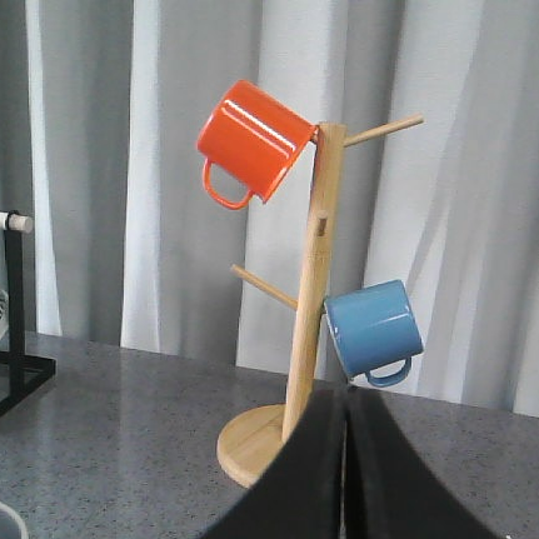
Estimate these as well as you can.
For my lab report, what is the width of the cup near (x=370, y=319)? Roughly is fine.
approx. 7 centimeters

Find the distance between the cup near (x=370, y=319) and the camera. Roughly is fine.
approx. 49 centimeters

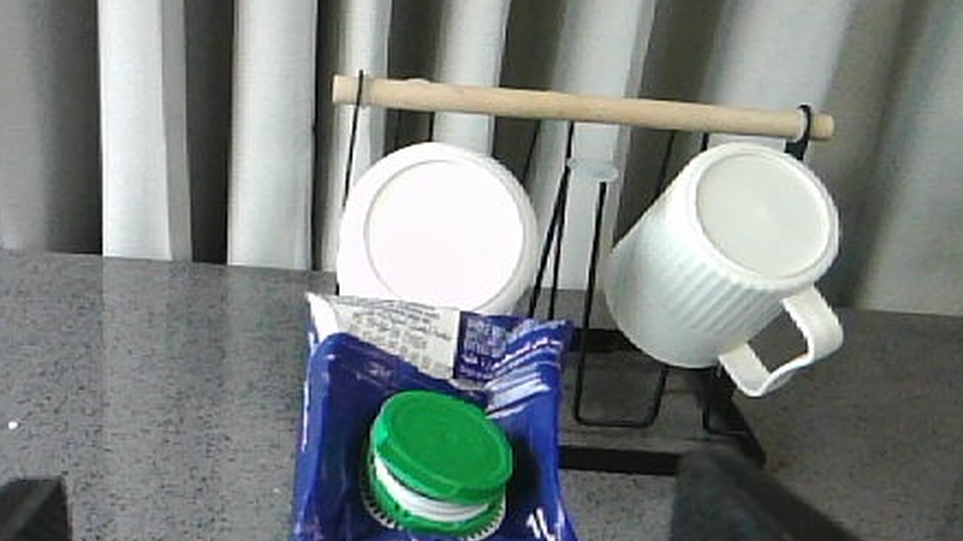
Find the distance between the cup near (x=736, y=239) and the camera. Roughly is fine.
approx. 47 centimeters

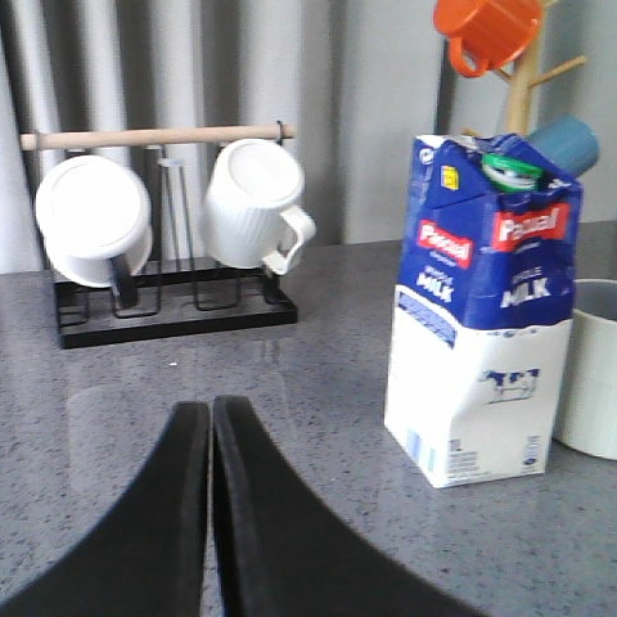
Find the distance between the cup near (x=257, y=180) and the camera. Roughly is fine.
approx. 52 centimeters

